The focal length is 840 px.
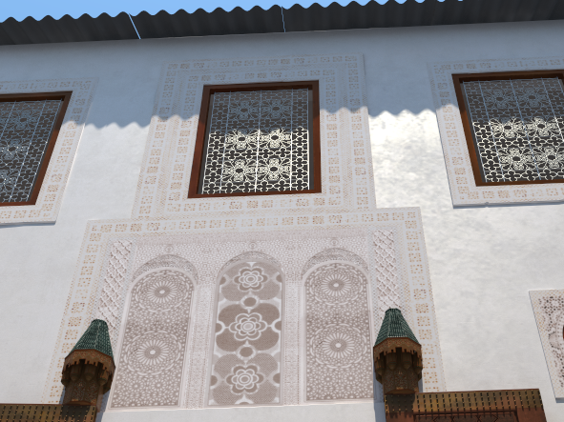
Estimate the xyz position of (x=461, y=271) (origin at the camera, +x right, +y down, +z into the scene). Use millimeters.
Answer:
(778, 260, 3585)

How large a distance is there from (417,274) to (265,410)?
935mm

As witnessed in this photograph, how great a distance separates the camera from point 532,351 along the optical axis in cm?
323

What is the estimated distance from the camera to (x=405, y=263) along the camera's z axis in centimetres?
364

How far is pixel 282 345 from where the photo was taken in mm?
3343

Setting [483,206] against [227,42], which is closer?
[483,206]

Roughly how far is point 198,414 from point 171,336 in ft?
1.40

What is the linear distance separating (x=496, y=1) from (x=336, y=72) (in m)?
1.06

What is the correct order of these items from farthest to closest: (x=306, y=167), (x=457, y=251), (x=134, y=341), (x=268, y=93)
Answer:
(x=306, y=167), (x=268, y=93), (x=457, y=251), (x=134, y=341)

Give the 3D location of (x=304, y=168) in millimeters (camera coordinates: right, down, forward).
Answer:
(162, -295, 5861)

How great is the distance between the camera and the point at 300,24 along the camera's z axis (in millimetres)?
5240

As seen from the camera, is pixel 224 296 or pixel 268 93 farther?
pixel 268 93

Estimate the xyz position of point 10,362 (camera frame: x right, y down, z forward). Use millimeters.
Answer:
(-1100, 616, 3394)

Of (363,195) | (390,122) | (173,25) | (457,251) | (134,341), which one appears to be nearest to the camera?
(134,341)

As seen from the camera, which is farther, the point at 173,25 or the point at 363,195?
the point at 173,25

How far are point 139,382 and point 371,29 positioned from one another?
9.19 feet

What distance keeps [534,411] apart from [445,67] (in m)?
2.38

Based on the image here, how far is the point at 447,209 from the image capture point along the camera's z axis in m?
3.89

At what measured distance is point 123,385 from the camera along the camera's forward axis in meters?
3.25

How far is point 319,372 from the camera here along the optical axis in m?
3.22

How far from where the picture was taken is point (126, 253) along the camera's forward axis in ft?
12.5

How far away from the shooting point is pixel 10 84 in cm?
494

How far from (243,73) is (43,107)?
1.13 meters
